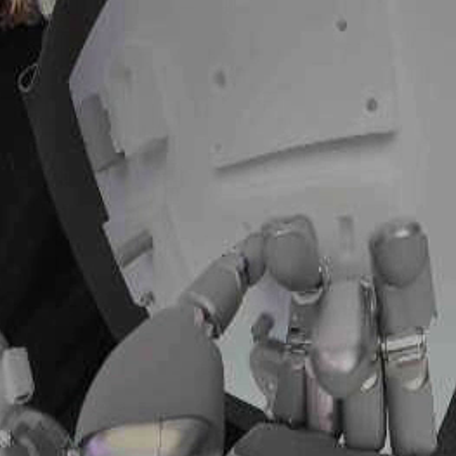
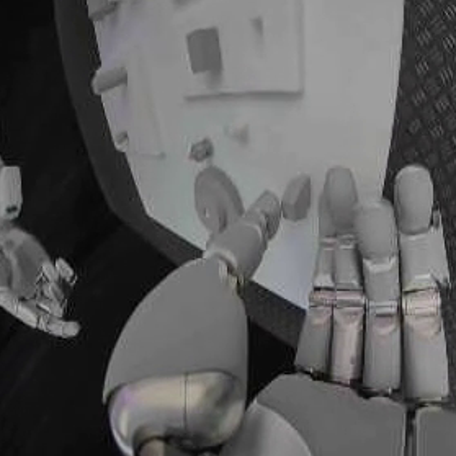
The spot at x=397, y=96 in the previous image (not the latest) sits 3 in from the camera.
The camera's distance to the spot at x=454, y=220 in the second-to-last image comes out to 3 in.
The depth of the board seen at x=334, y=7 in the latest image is 3 in.
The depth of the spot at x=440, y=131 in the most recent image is 3 in.
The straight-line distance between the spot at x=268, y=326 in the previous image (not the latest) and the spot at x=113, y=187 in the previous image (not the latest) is 9 in.
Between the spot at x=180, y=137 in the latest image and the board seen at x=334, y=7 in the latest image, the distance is 7 in.
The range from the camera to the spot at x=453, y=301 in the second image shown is 4 in.
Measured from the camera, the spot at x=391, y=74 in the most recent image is 3 in away.
